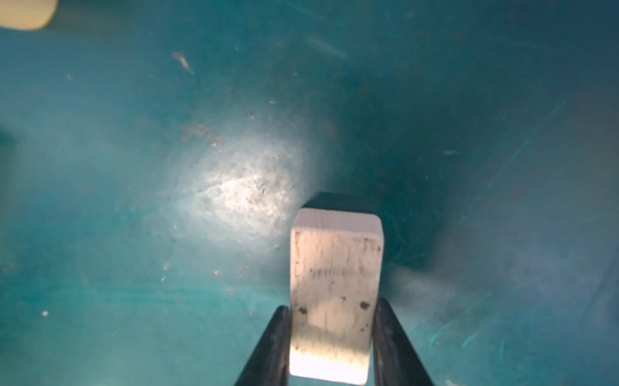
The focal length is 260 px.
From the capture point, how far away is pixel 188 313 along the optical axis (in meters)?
0.124

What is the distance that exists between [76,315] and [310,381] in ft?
0.367

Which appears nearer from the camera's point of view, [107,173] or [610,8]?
[610,8]

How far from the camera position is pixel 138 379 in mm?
144

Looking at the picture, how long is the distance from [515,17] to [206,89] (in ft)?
0.311

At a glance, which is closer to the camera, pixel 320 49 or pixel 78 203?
pixel 320 49

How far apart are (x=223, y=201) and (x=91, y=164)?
2.05 inches

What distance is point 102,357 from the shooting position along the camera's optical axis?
0.467 ft

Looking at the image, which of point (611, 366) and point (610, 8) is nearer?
point (610, 8)

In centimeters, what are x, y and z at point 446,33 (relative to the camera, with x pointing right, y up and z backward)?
(4.0, 4.3, -7.0)

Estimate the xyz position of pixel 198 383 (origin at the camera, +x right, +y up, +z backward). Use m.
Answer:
(-0.053, -0.085, -0.139)

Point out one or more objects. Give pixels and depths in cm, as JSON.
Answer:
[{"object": "tan block", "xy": [334, 301], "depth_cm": 8.6}]

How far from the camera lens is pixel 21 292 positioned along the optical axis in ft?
0.440

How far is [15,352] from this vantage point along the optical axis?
15.0 cm

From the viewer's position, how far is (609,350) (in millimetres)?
99

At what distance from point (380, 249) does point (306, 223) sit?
0.077 ft

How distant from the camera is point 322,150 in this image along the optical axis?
8.8 cm

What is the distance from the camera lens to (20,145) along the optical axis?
0.106 m
